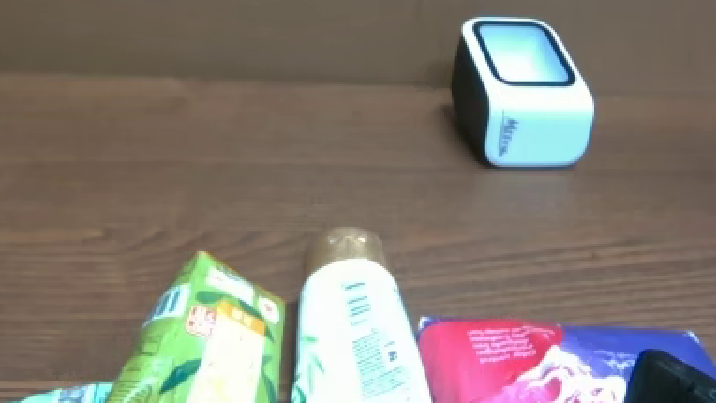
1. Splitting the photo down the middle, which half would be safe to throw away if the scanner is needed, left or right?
Left
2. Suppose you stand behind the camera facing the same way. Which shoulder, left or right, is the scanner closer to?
Right
